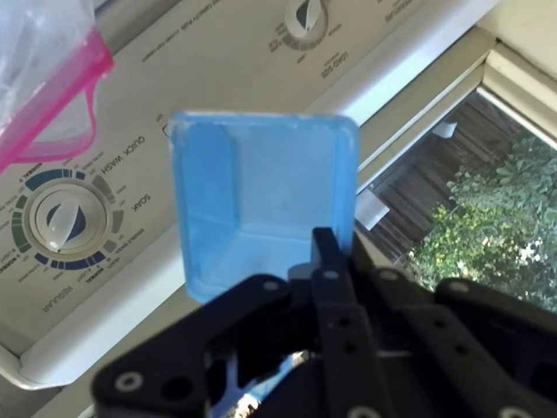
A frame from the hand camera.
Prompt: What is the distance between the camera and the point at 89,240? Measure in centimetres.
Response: 37.4cm from the camera.

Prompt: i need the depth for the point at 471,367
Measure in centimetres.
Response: Its depth is about 8.3cm.

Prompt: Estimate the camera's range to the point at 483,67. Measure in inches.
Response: It's 27.1in away.

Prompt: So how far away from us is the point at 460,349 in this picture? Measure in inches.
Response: Around 3.5in.

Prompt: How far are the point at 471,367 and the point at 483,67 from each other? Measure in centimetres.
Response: About 71.4cm, straight-line.

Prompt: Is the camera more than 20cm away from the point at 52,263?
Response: Yes.

